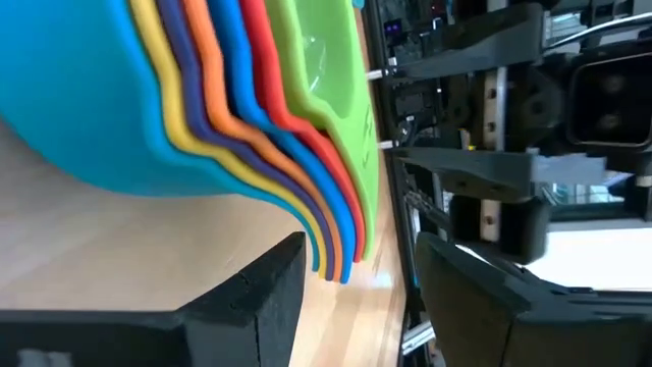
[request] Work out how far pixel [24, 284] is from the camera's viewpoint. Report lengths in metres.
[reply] about 0.071 metres
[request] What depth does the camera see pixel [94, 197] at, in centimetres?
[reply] about 8.6 centimetres
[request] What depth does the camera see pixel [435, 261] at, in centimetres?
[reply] about 8.8 centimetres
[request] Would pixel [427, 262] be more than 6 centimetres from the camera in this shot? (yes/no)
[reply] yes
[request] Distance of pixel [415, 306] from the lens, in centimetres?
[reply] about 54.9 centimetres
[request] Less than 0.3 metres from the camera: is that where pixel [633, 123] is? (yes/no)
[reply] yes
